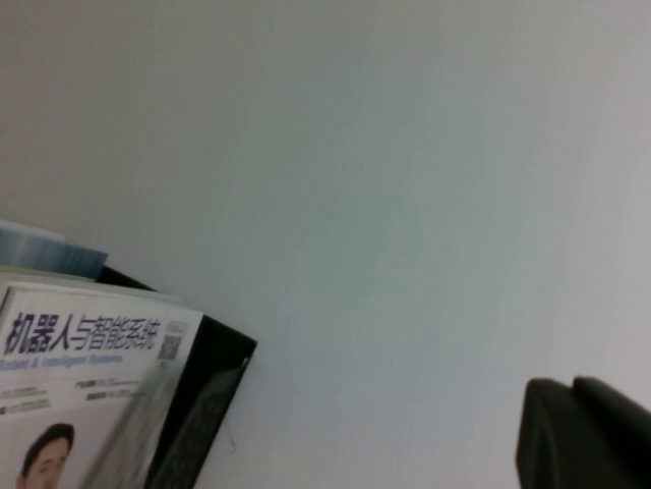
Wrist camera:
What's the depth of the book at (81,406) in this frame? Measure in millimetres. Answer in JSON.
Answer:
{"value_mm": 445}
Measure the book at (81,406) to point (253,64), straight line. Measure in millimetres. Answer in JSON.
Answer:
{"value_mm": 325}
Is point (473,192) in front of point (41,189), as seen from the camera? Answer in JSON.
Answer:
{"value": true}
